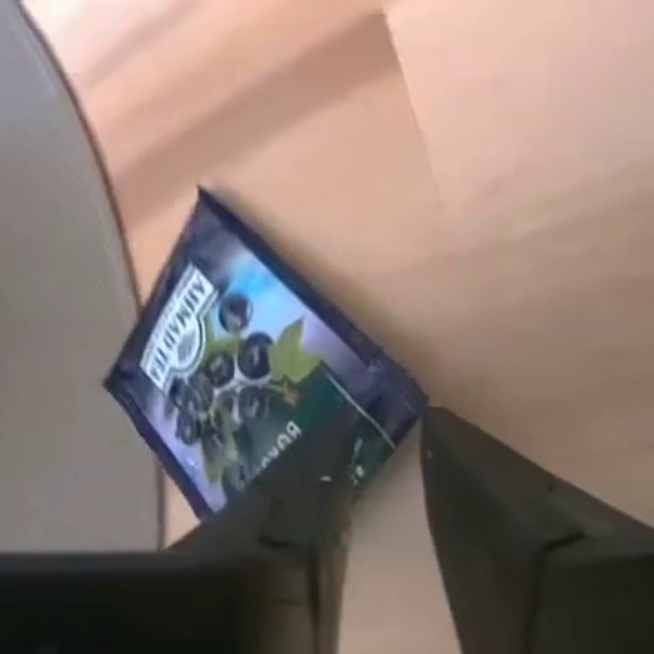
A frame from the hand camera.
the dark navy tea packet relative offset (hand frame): Left 29 millimetres, up 4 millimetres, forward 24 millimetres
